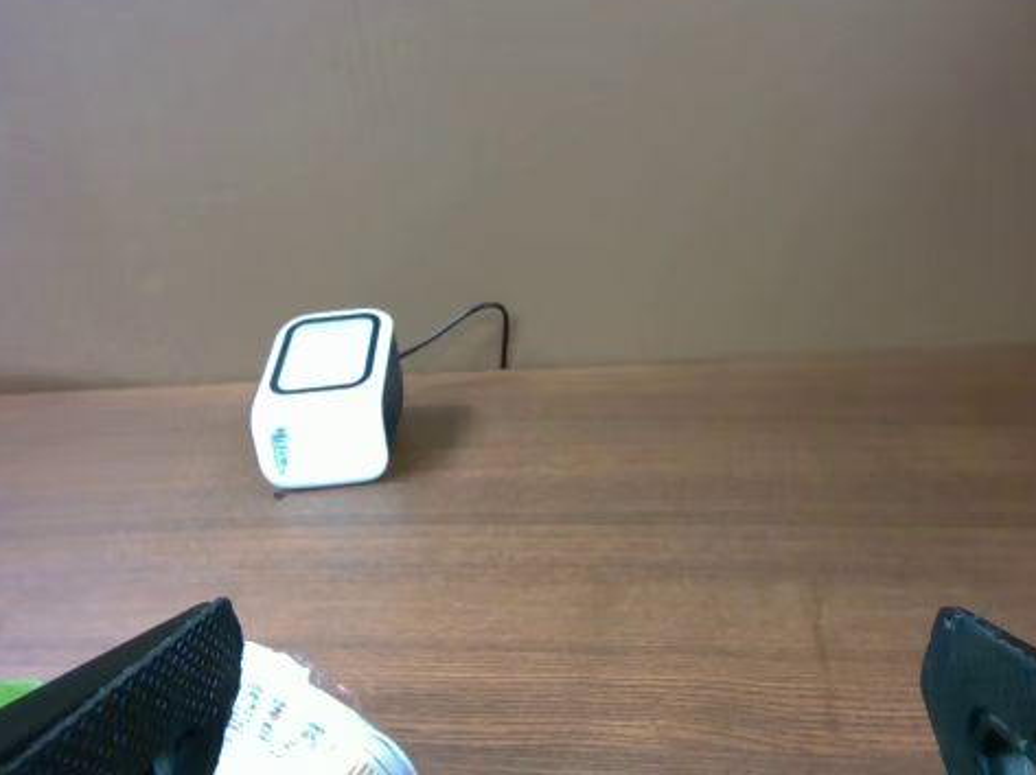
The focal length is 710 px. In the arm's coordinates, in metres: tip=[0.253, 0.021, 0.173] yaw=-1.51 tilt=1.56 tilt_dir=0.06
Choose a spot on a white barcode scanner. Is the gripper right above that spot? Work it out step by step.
White barcode scanner: pixel (329, 401)
Spot straight below the gripper: below the image
Gap right in the image ~ -0.181 m
Gap up in the image ~ 0.350 m
Image right, in the arm's axes = (cos(yaw), sin(yaw)) = (cos(-1.51), sin(-1.51)) = (0.061, -0.998)
Image up, in the arm's axes = (-sin(yaw), cos(yaw)) = (0.998, 0.061)
Move = gap right * image right + gap up * image up = -0.181 * (0.061, -0.998) + 0.350 * (0.998, 0.061) = (0.338, 0.202) m
Goal = tip + move = (0.253, 0.021) + (0.338, 0.202) = (0.591, 0.223) m
Distance to move = sqrt(0.338**2 + 0.202**2) = 0.394 m
Lined up (within 0.02 m)? 0.394 >= 0.02, so no
